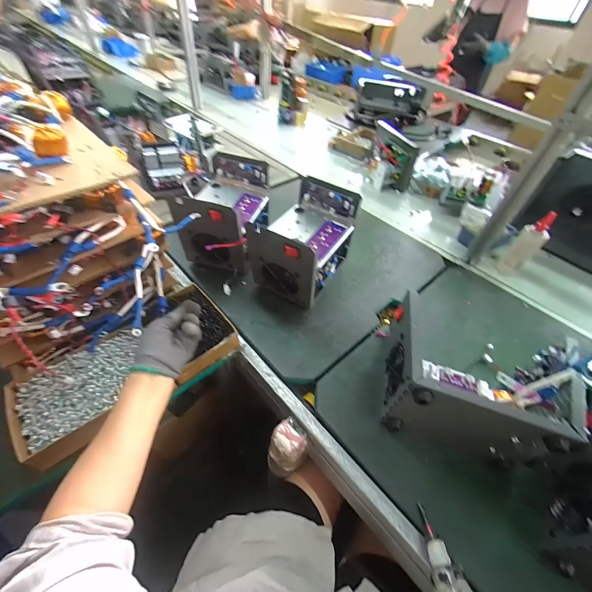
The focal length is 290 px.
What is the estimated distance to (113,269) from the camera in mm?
502

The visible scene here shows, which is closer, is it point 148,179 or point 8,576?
point 8,576

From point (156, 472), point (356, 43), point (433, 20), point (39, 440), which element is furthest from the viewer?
point (356, 43)

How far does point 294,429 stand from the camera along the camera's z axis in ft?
1.619

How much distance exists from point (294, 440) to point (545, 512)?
36.3cm

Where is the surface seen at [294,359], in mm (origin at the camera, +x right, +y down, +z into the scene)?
(-4, 124, 559)

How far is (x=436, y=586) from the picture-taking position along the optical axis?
0.339 metres

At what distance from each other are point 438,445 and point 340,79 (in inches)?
92.43

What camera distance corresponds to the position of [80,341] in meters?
0.504

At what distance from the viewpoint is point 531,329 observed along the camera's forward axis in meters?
0.633

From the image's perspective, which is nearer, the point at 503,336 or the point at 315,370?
the point at 315,370

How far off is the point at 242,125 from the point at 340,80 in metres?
0.995

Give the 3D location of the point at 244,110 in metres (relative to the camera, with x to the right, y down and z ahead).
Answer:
(-0.272, -0.980, 1.512)

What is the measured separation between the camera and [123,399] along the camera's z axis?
380 mm

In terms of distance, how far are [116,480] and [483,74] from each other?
2742 mm

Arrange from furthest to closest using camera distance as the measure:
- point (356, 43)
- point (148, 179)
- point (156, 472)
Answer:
point (356, 43) > point (156, 472) > point (148, 179)

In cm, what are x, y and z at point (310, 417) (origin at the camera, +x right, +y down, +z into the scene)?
(2.5, 20.8, 48.9)

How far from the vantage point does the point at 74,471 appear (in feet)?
1.098

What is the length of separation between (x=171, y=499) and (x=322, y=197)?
1055 mm

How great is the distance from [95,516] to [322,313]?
0.474m

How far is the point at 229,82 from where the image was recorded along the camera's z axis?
62.04 inches

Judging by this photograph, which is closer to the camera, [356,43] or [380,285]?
[380,285]

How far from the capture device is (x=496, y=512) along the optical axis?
1.406 ft
